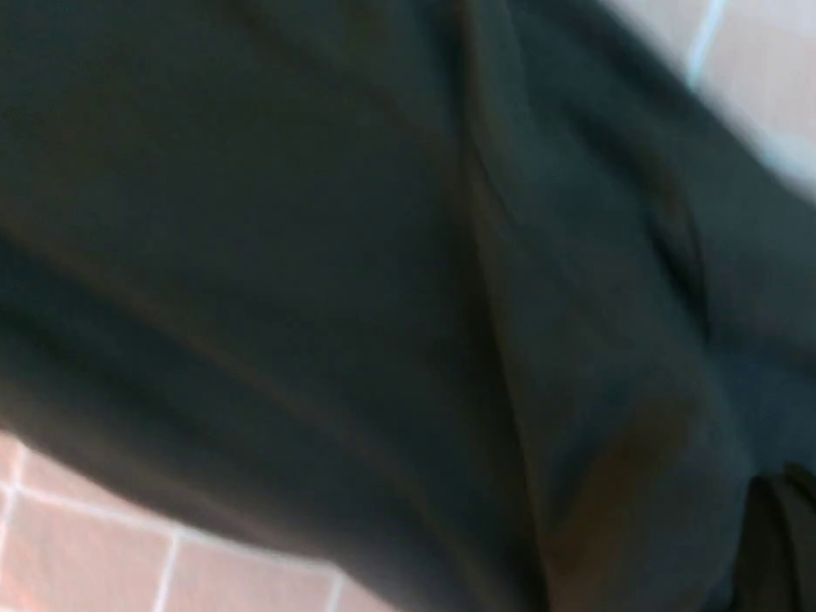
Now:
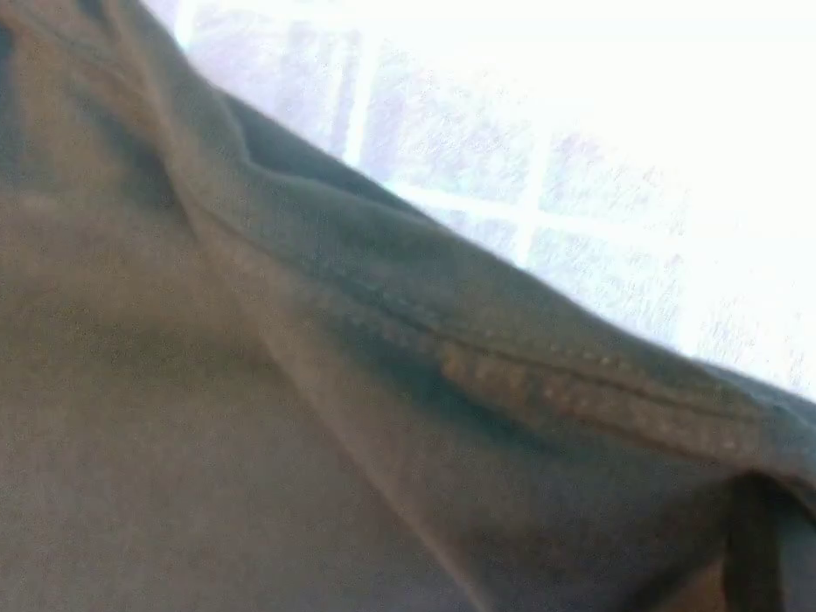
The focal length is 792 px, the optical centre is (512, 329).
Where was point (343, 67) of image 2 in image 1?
out of view
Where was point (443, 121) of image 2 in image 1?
out of view
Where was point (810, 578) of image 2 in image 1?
on the gripper
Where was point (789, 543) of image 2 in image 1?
on the gripper
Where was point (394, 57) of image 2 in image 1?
out of view
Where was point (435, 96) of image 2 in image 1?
out of view
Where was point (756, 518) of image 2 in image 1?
on the gripper
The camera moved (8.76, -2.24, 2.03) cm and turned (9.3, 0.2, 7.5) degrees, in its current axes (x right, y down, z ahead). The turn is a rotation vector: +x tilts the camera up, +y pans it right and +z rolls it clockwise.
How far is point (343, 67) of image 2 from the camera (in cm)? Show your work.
In image 1: out of view, so can't triangulate
Depth by eye ≈ 20.6 cm
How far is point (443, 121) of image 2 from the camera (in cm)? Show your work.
In image 1: out of view, so can't triangulate
Depth by eye ≈ 20.7 cm
